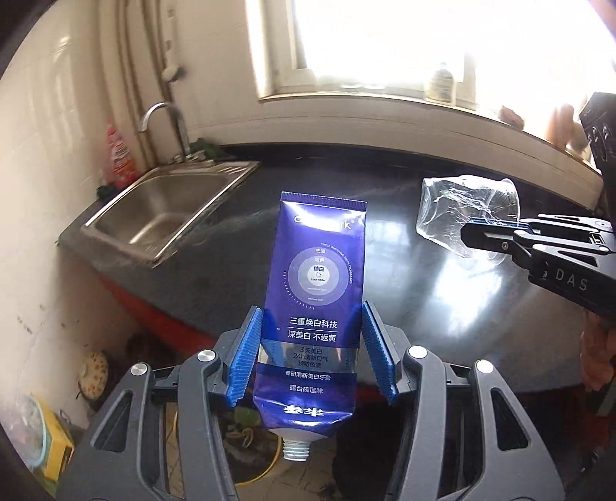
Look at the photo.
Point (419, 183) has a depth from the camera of 47.6 cm.
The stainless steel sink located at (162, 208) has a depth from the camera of 71.9 cm.
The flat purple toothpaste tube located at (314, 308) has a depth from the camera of 11.9 cm.
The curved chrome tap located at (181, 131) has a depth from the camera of 62.9 cm.
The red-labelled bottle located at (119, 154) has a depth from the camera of 60.8 cm.
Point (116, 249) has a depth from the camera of 38.5 cm.
